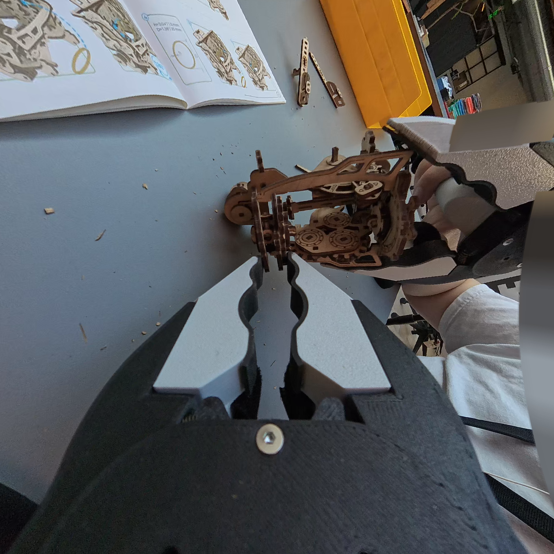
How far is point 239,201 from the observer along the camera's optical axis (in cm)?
15.3

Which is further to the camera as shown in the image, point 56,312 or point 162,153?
point 162,153

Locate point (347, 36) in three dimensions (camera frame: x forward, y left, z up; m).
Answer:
(0.433, -0.131, 0.449)

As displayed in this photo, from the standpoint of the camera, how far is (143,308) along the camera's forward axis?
123 mm

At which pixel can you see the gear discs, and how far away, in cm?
(277, 230), 13.4 cm

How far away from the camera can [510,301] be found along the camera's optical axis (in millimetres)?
346

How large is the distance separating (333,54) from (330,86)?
131mm

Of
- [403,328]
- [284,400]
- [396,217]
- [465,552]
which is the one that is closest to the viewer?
[465,552]

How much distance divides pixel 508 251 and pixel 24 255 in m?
0.271

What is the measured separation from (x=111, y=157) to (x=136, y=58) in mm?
62

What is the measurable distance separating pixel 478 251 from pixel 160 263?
0.696 feet

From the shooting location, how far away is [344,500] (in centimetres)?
4.2

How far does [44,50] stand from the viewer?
10.6 cm

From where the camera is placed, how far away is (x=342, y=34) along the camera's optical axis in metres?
0.437

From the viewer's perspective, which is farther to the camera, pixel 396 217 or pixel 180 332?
pixel 396 217

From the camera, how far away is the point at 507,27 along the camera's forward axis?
4.445 meters

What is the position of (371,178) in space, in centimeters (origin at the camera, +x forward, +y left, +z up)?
(12.2, -5.0, 5.2)

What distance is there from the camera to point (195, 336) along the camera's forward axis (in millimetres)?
79

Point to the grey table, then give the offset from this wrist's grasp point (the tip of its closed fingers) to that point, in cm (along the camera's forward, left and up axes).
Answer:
[105,239], offset (-3.6, 8.6, 0.4)
